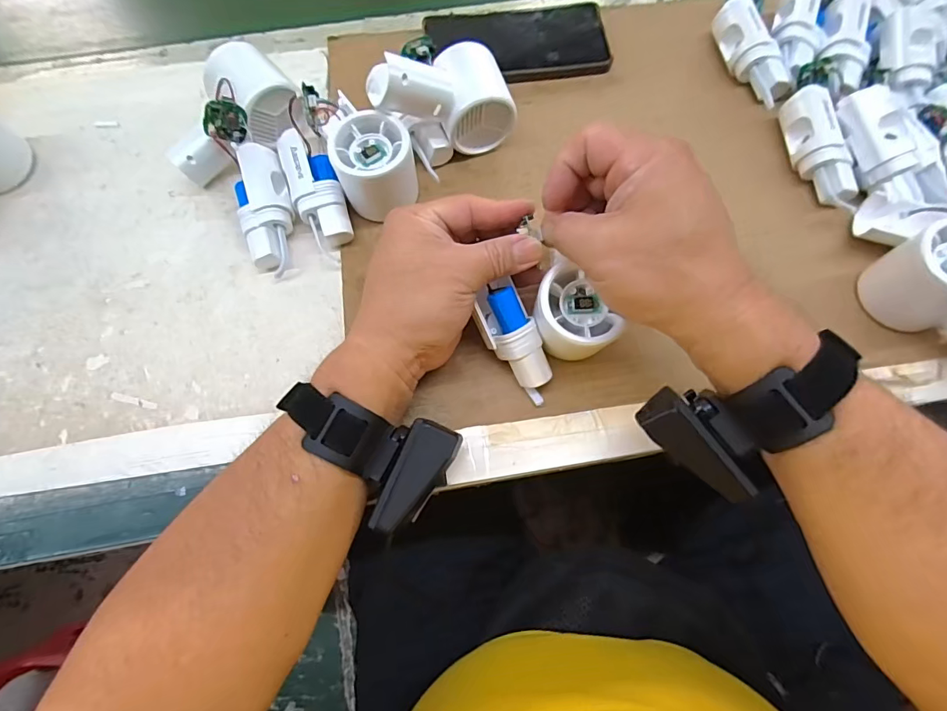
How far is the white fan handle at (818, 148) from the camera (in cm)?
36.4
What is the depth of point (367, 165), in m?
0.32
